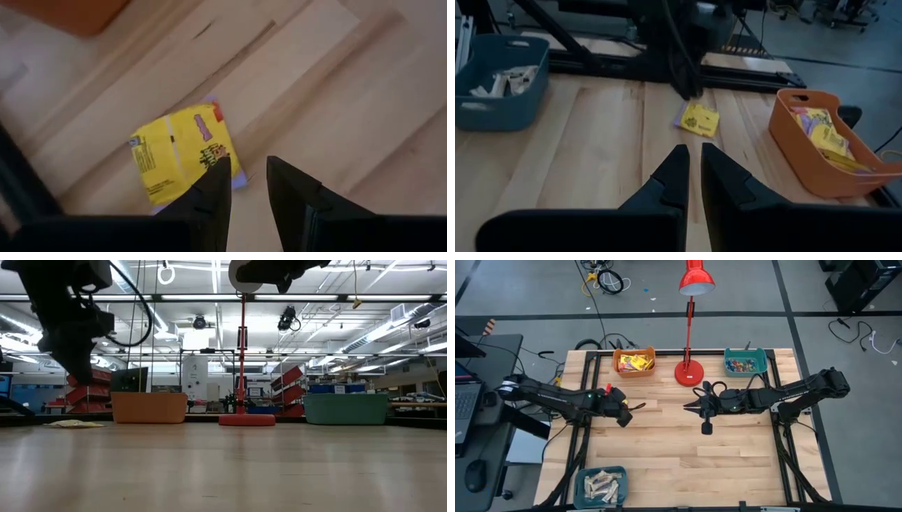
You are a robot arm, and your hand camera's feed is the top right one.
Prompt: How far ahead of your fingertips is the orange bin seen at (819, 151), counting only the way the gripper faces? Use mm.
Response: 232

Prompt: what's the side-to-side gap from the fingers to the orange bin seen at (819, 151)
Use mm. Positive means right.
Response: 217

